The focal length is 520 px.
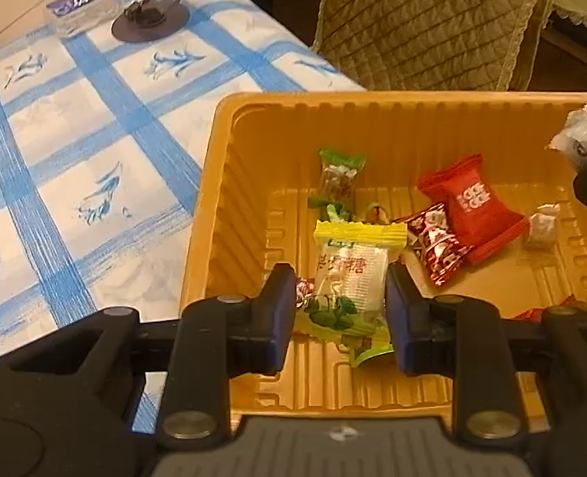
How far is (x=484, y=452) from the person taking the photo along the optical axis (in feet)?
0.194

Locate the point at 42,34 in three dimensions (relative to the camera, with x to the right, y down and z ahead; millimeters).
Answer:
(-293, -218, 510)

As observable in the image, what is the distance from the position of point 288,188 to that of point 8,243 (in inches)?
8.26

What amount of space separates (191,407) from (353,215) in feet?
0.912

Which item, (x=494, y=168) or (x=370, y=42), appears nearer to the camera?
(x=494, y=168)

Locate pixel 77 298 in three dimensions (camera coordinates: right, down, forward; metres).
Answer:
(-0.138, 0.042, 0.313)

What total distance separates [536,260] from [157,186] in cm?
26.6

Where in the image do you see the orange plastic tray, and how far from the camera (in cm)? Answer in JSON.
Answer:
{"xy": [244, 153], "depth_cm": 31.9}

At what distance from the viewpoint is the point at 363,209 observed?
1.128ft

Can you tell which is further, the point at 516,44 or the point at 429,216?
the point at 516,44

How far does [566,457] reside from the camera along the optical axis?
5.3cm

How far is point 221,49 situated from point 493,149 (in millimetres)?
271

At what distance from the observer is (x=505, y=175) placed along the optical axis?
0.344 meters

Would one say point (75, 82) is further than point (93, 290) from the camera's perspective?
Yes

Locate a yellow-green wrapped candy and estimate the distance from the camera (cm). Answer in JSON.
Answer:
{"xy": [347, 280], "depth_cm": 15.3}

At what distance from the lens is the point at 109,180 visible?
0.371 metres

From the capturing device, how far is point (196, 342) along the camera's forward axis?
3.46 inches

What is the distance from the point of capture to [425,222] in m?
0.313

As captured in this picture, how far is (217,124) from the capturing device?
0.308 meters
